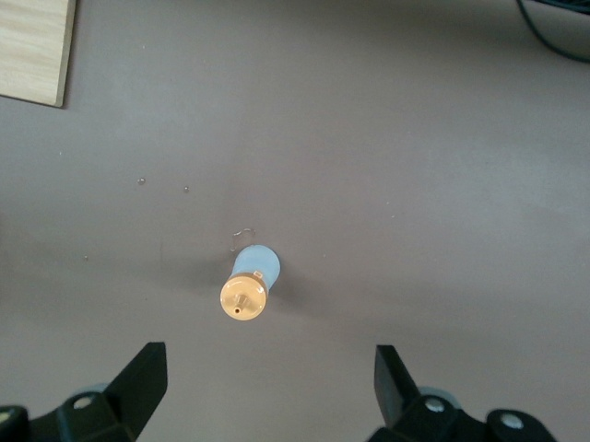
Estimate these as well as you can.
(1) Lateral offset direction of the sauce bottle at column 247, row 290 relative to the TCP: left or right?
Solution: left
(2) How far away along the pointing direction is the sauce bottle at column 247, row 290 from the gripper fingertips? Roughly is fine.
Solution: 0.24 metres
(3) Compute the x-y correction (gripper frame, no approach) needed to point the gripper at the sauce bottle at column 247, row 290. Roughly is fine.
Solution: left: 0.04 metres, down: 0.05 metres
